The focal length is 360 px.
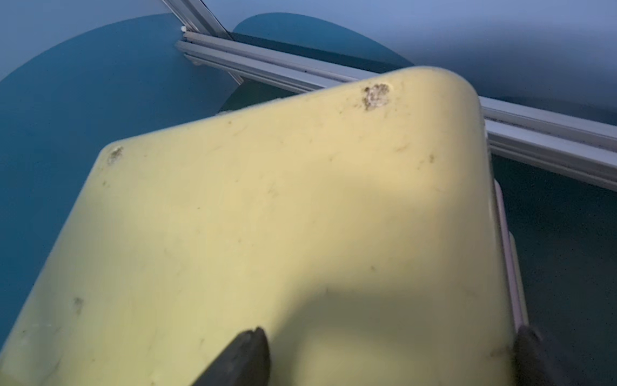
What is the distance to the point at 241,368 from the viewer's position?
0.302 ft

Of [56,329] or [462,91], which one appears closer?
[462,91]

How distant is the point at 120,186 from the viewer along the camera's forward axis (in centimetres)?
18.1

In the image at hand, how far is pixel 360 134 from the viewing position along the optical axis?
12.0 cm

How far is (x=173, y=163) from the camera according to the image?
16.7cm

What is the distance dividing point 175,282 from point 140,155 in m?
0.07

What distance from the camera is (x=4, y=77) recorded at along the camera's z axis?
455 mm

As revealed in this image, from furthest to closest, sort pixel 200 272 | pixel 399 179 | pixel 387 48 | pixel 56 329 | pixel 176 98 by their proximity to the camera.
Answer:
pixel 176 98 > pixel 387 48 > pixel 56 329 > pixel 200 272 > pixel 399 179

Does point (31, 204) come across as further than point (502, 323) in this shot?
Yes

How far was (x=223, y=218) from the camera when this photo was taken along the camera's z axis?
139mm

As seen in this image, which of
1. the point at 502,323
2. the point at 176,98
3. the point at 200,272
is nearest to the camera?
the point at 502,323

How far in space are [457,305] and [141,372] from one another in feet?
0.34

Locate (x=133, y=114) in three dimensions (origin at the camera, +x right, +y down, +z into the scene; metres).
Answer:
(-0.236, -0.105, 0.552)

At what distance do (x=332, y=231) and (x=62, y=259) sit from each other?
0.13 metres

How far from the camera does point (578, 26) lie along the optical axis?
0.21 meters

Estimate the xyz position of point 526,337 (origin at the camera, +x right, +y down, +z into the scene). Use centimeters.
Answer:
(5.3, 3.3, 8.2)

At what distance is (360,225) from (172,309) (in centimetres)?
7.1

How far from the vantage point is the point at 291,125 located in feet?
0.45

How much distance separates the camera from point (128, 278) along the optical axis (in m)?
0.15

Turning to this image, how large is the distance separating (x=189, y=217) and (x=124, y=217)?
38 millimetres

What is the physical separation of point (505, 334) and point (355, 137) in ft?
0.23

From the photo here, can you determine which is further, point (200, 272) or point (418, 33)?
point (418, 33)

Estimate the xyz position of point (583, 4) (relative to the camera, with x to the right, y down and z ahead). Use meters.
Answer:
(0.177, -0.113, 0.197)
